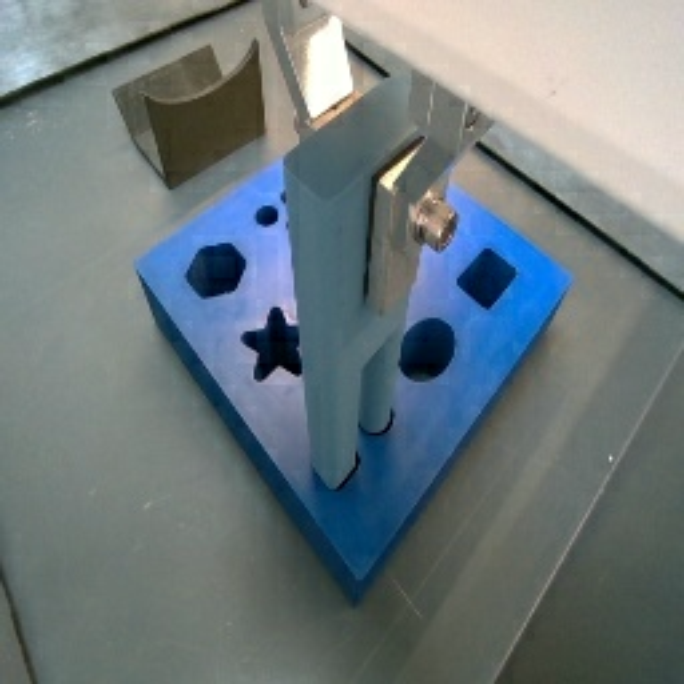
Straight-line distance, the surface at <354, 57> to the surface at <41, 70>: 0.377 m.
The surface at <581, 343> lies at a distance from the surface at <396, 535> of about 0.216 m.
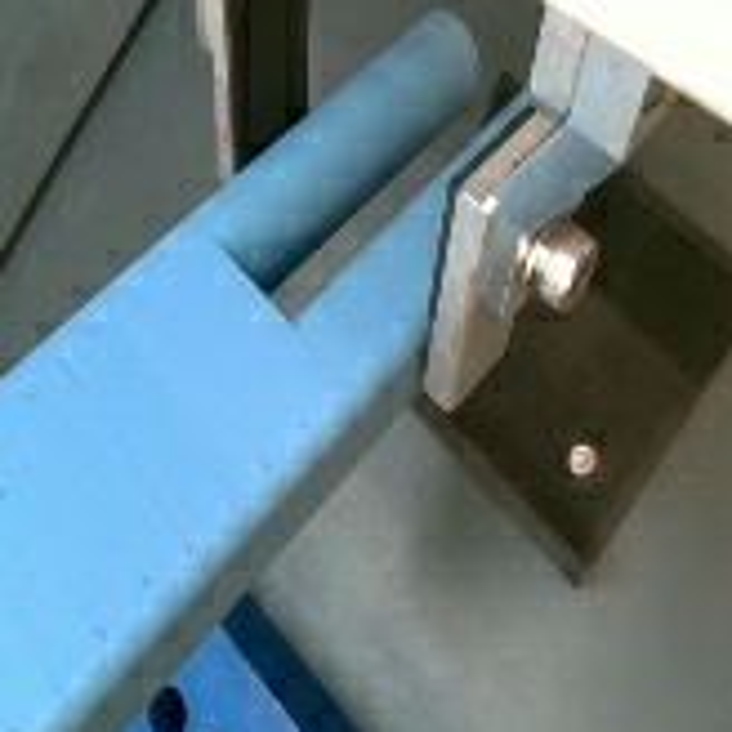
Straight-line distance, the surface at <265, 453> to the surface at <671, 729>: 0.223 m.
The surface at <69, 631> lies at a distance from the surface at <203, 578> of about 0.022 m.
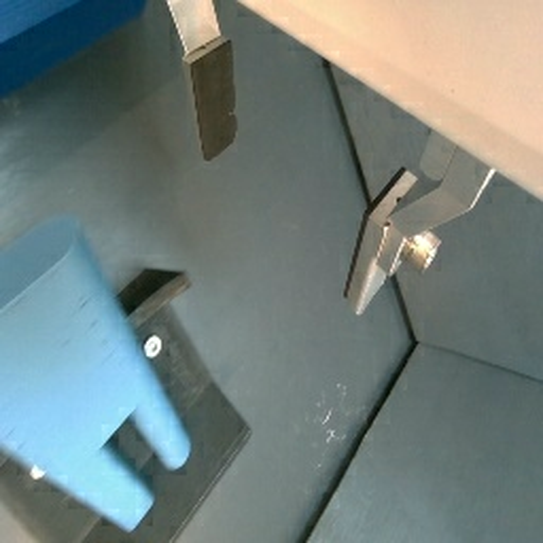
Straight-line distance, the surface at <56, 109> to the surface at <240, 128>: 0.123 m.
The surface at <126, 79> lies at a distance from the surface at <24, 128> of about 0.063 m.
